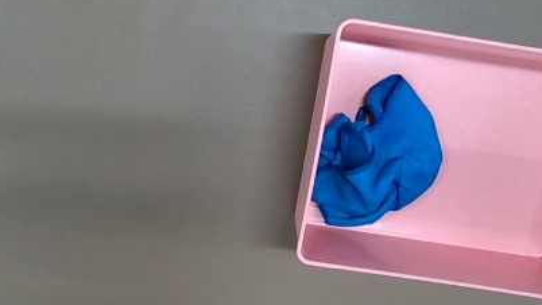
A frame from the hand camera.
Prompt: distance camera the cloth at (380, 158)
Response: Close to 22.7 in.

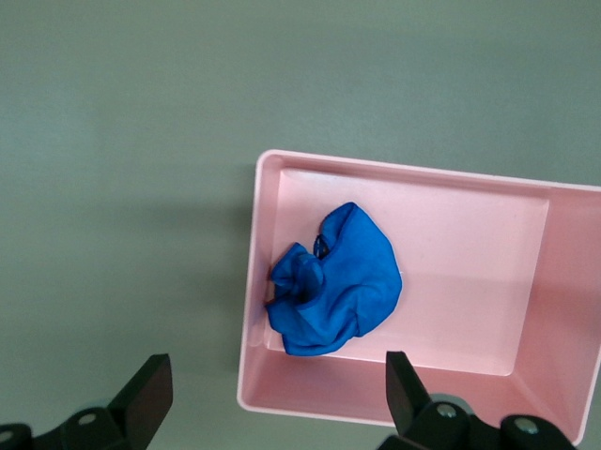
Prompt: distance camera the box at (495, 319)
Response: Close to 16.6 in.

